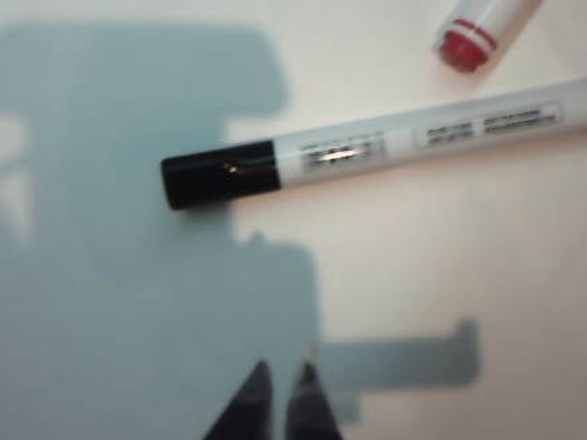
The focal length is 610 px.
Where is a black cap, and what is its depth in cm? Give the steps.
Pixel: (216, 175)
Endpoints: (165, 185), (275, 164)
Size in the image = √((275 - 165)² + (185 - 164)²) = 112 px
Physical size ≈ 3.0 cm
Depth = focal length × physical size / size in the image = 610 × 3.0 / 112 = 16.3 cm
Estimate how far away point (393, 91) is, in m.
0.188
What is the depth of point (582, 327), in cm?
19.6
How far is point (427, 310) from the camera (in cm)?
19.0
